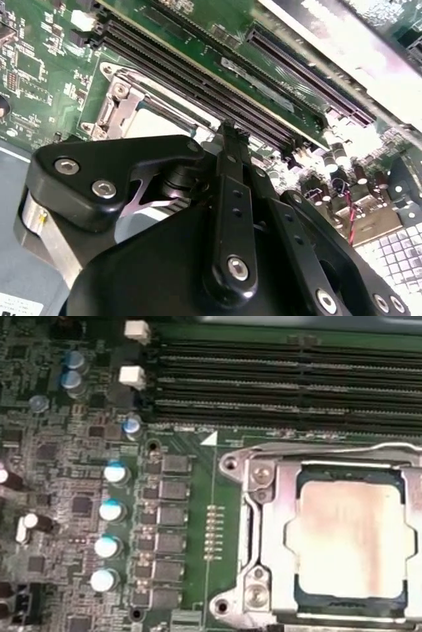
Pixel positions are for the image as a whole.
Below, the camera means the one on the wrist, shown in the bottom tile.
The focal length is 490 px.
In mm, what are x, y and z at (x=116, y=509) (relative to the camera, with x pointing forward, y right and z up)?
(189, -36, -13)

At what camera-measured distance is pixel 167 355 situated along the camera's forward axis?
0.681 ft

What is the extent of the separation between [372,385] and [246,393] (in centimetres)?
5.3

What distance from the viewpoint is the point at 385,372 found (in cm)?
20.3

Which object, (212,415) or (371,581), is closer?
(371,581)

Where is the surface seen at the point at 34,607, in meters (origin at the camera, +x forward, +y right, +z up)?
(0.184, -0.065, -0.049)

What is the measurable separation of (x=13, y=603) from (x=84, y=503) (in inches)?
1.74

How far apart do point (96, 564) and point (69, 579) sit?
12 millimetres

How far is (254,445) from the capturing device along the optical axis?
0.201 m

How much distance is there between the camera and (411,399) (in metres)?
0.200

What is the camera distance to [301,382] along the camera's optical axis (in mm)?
203

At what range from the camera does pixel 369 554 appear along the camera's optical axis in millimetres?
182

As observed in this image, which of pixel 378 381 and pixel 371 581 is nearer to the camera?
pixel 371 581

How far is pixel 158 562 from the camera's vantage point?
0.186 m

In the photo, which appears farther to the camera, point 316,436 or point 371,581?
point 316,436

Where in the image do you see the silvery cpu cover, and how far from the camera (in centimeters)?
[274,530], 18.7 centimeters

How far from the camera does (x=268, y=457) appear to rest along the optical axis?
19.7 centimetres

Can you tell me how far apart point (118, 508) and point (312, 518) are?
0.241 ft
